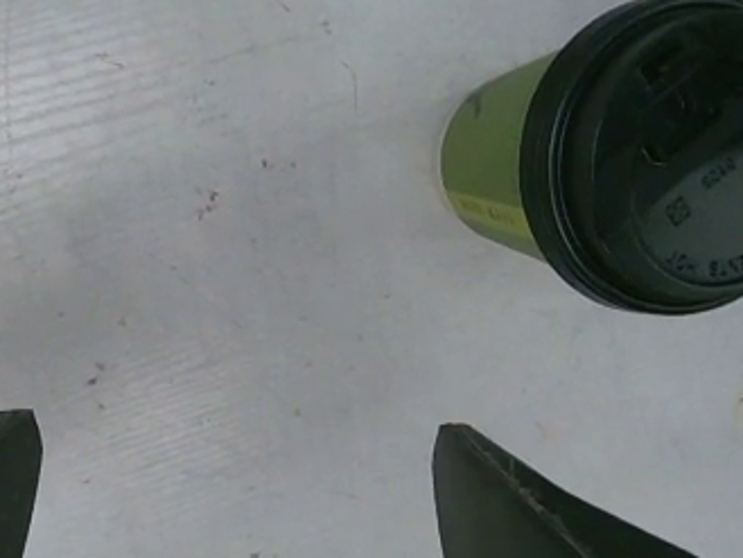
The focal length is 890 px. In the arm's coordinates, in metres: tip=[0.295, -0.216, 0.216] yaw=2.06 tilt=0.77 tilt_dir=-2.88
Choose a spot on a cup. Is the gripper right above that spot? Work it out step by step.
Cup: at (658, 157)
Where the gripper would land: (147, 305)
Error right in the image ≈ 0.127 m
Error up in the image ≈ 0.052 m
Image right, in the arm's axes = (cos(yaw), sin(yaw)) = (cos(2.06), sin(2.06)) = (-0.470, 0.883)
Image up, in the arm's axes = (-sin(yaw), cos(yaw)) = (-0.883, -0.470)
Move = error right × image right + error up × image up = 0.127 × (-0.470, 0.883) + 0.052 × (-0.883, -0.470) = (-0.106, 0.088) m
Goal = tip + move = (0.295, -0.216) + (-0.106, 0.088) = (0.189, -0.128) m
Distance to move = √((-0.106)² + 0.088²) = 0.138 m
Lined up (within 0.02 m)? 0.138 ≥ 0.02, so no
